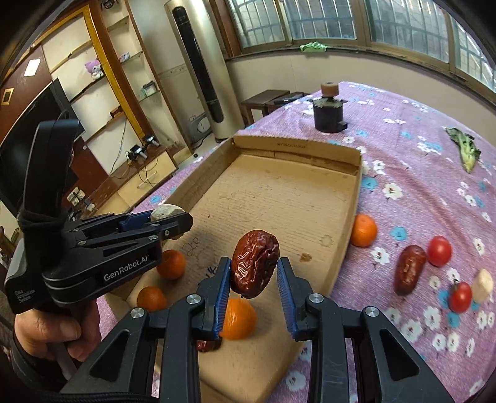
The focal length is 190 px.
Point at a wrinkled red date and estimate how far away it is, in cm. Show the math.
Location: (255, 256)
Opposite edges: (239, 294), (266, 231)
Span in the image = sqrt((266 - 239)^2 + (294 - 231)^2) = 69 px
Physical span: about 4.2 cm
Distance from the camera = focal length * physical span / span in the image = 190 * 4.2 / 69 = 11.6 cm
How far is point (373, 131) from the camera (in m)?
0.287
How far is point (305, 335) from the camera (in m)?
0.064
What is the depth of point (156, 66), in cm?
127.9
